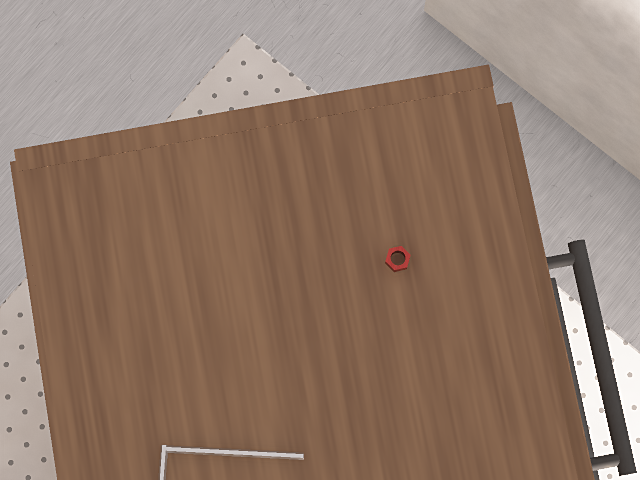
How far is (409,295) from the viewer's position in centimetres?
89.8

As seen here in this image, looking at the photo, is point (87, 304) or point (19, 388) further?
point (19, 388)

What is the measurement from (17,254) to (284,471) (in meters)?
1.14

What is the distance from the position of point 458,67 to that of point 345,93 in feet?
3.60

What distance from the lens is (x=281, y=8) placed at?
2.02m

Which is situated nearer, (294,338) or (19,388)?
(294,338)

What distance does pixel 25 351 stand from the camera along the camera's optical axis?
1.30m

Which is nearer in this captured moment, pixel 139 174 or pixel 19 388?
pixel 139 174

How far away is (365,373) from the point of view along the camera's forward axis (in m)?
0.89

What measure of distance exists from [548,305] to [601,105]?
978 mm

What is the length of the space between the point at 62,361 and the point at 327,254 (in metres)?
0.16

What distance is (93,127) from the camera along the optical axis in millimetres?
1985

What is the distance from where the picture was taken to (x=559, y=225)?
1.96 metres

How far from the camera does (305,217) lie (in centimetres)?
90.8

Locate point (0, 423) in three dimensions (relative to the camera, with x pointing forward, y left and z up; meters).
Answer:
(1.284, 0.261, -0.150)

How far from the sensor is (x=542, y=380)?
2.913 ft

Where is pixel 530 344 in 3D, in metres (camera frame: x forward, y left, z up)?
(0.892, -0.119, -0.059)
